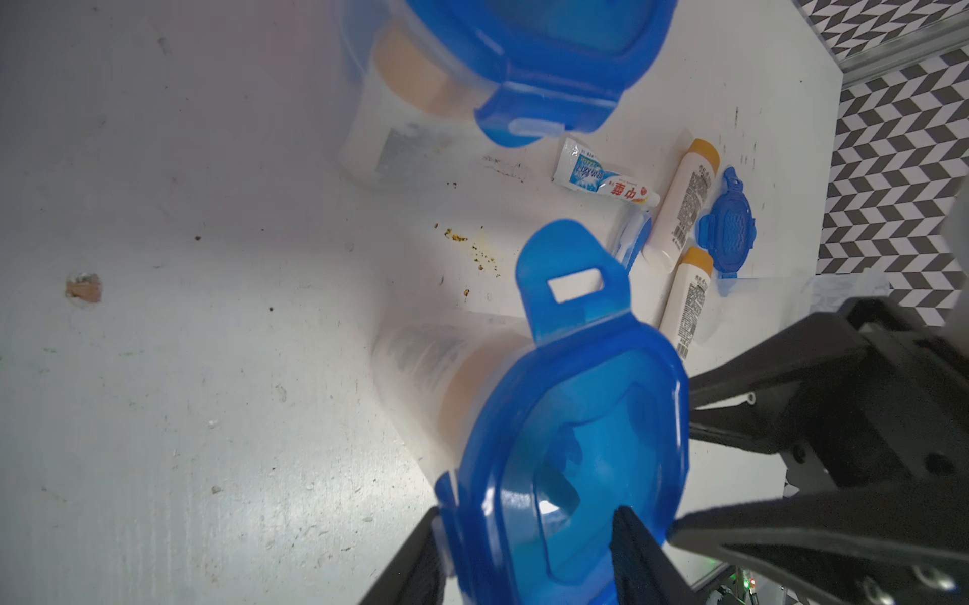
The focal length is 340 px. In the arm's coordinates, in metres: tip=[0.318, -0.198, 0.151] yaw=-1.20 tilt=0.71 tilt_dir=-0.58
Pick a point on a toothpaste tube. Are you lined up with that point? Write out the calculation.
Toothpaste tube: at (604, 175)
Where the gripper would land, going straight down: (516, 517)
Offset right in the picture ≈ 0.156 m
Offset up in the picture ≈ 0.143 m
Picture right, in the arm's axes = (cos(yaw), sin(yaw)) = (cos(-1.20), sin(-1.20)) = (0.362, -0.932)
Picture up, in the arm's axes = (-sin(yaw), cos(yaw)) = (0.932, 0.362)
Move = offset right * picture right + offset up * picture up = 0.156 * (0.362, -0.932) + 0.143 * (0.932, 0.362) = (0.190, -0.094) m
Target = tip + move = (0.318, -0.198) + (0.190, -0.094) = (0.508, -0.292) m
Distance to move = sqrt(0.190^2 + (-0.094)^2) = 0.212 m
Lined up (within 0.02 m)? 0.212 >= 0.02, so no
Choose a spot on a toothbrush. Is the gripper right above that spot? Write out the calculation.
Toothbrush: at (632, 235)
Where the gripper would land, going straight down: (516, 517)
Offset right in the picture ≈ 0.196 m
Offset up in the picture ≈ 0.105 m
Picture right, in the arm's axes = (cos(yaw), sin(yaw)) = (cos(-1.20), sin(-1.20)) = (0.362, -0.932)
Picture up, in the arm's axes = (-sin(yaw), cos(yaw)) = (0.932, 0.362)
Move = offset right * picture right + offset up * picture up = 0.196 * (0.362, -0.932) + 0.105 * (0.932, 0.362) = (0.169, -0.145) m
Target = tip + move = (0.318, -0.198) + (0.169, -0.145) = (0.487, -0.343) m
Distance to move = sqrt(0.169^2 + (-0.145)^2) = 0.223 m
Lined up (within 0.02 m)? 0.223 >= 0.02, so no
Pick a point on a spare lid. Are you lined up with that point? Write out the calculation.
Spare lid: at (725, 230)
Where the gripper would land, going straight down: (516, 517)
Offset right in the picture ≈ 0.350 m
Offset up in the picture ≈ 0.124 m
Picture right, in the arm's axes = (cos(yaw), sin(yaw)) = (cos(-1.20), sin(-1.20)) = (0.362, -0.932)
Picture up, in the arm's axes = (-sin(yaw), cos(yaw)) = (0.932, 0.362)
Move = offset right * picture right + offset up * picture up = 0.350 * (0.362, -0.932) + 0.124 * (0.932, 0.362) = (0.242, -0.281) m
Target = tip + move = (0.318, -0.198) + (0.242, -0.281) = (0.560, -0.479) m
Distance to move = sqrt(0.242^2 + (-0.281)^2) = 0.371 m
Lined up (within 0.02 m)? 0.371 >= 0.02, so no
